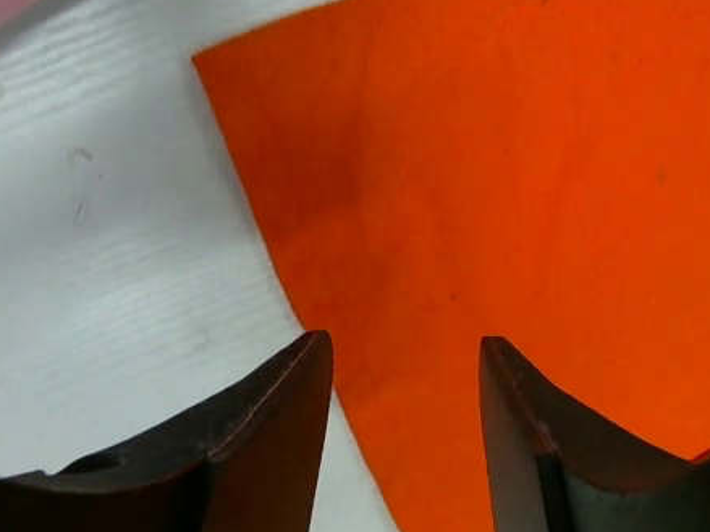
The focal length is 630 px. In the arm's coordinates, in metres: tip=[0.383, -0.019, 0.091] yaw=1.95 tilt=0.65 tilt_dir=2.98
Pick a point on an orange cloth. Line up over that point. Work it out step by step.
Orange cloth: pixel (638, 143)
Where the gripper would land: (338, 265)
Error right in the picture ≈ 0.112 m
Error up in the picture ≈ 0.035 m
Picture right, in the arm's axes = (cos(yaw), sin(yaw)) = (cos(1.95), sin(1.95)) = (-0.370, 0.929)
Picture up, in the arm's axes = (-sin(yaw), cos(yaw)) = (-0.929, -0.370)
Move = error right × picture right + error up × picture up = 0.112 × (-0.370, 0.929) + 0.035 × (-0.929, -0.370) = (-0.074, 0.091) m
Target = tip + move = (0.383, -0.019) + (-0.074, 0.091) = (0.309, 0.072) m
Distance to move = √((-0.074)² + 0.091²) = 0.117 m
Lined up before moving (within 0.02 m)? 0.117 ≥ 0.02, so no
